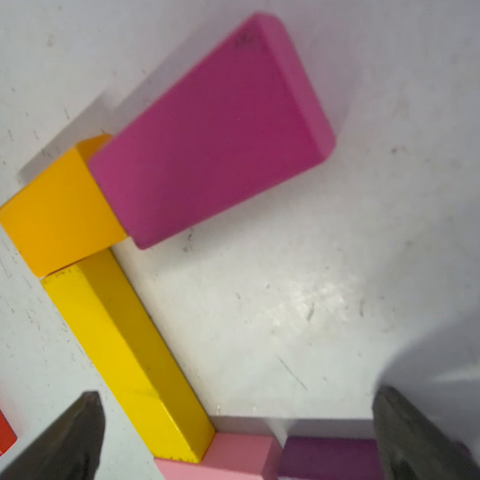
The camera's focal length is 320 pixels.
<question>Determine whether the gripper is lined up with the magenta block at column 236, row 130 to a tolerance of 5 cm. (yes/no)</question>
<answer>no</answer>
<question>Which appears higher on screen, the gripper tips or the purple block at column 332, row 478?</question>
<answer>the gripper tips</answer>
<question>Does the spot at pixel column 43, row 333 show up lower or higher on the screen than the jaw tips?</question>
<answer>higher</answer>
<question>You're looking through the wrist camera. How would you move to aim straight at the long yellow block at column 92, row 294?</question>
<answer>left: 5.2 cm, up: 1.5 cm</answer>
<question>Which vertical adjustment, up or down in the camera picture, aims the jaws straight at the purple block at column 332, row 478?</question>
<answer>down</answer>
